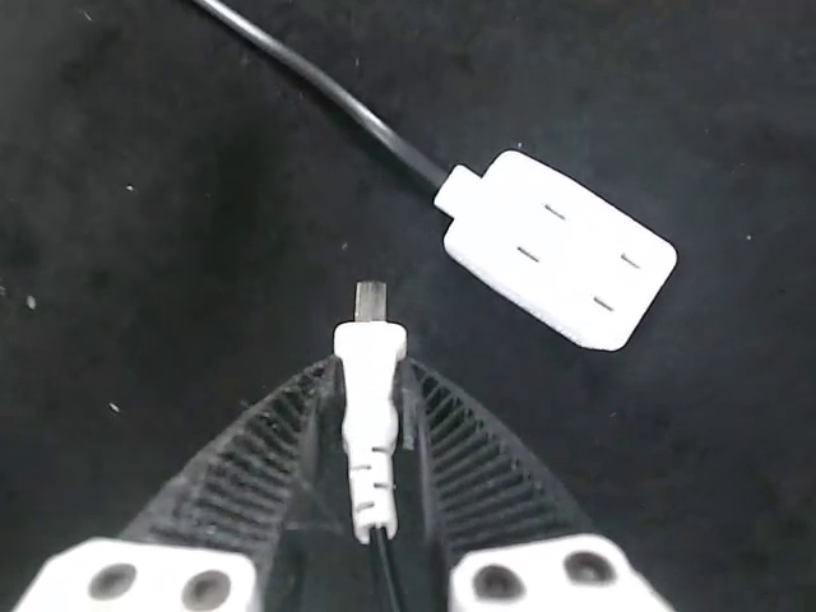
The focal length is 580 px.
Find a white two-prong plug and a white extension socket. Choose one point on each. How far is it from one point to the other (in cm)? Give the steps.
White two-prong plug: pixel (367, 389), depth ~ 12.4 cm
White extension socket: pixel (561, 249), depth ~ 13.5 cm
Difference in the image plane ~ 5.4 cm
Depth difference = 13.5 - 12.4 = 1.1 cm
Straight-line distance = sqrt(difference in the image plane**2 + depth difference**2) = sqrt(5.4**2 + 1.1**2) = 5.5 cm
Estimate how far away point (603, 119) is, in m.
0.15
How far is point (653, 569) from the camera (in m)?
0.15
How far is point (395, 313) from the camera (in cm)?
15.6
